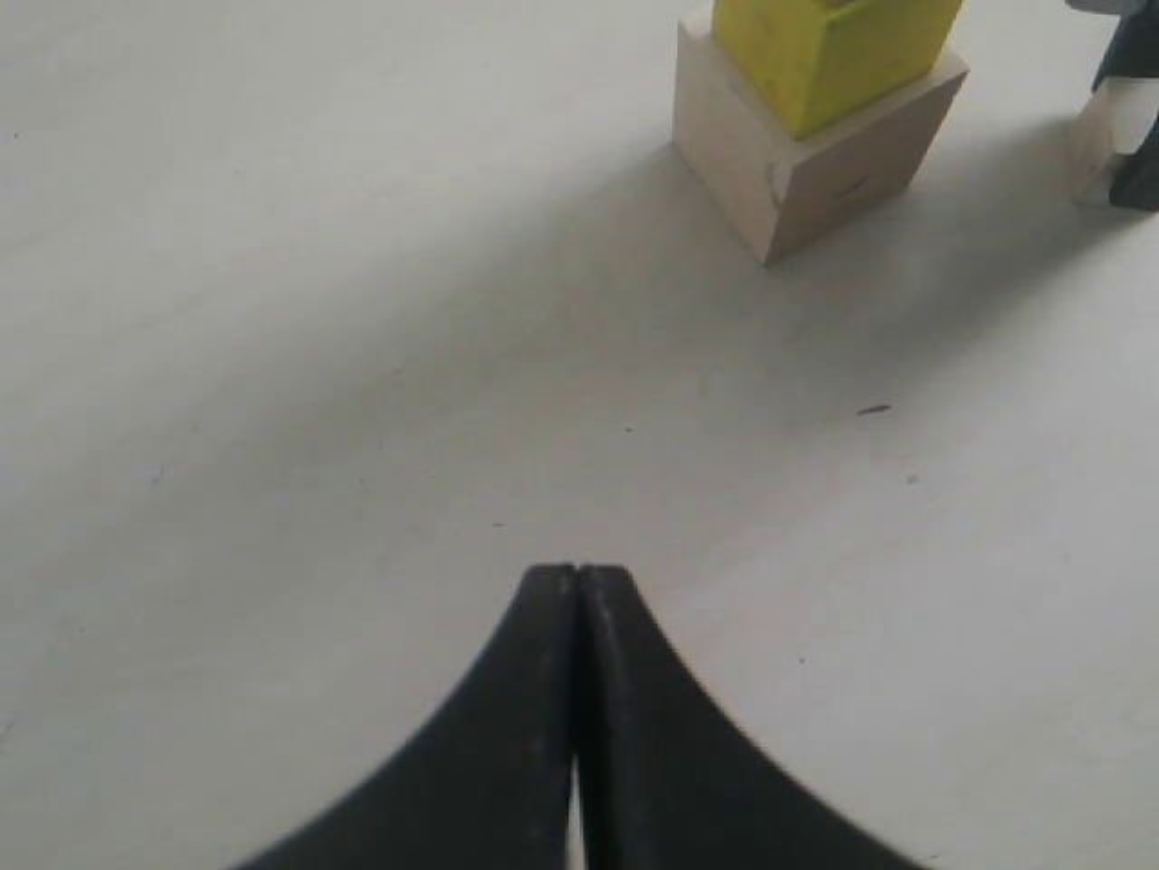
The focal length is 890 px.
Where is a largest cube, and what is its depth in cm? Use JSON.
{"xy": [786, 189], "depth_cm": 34.1}
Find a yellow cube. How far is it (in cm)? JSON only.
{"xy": [819, 58], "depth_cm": 28.9}
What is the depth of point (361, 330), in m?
0.40
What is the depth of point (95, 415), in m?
0.40
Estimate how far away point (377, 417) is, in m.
0.39
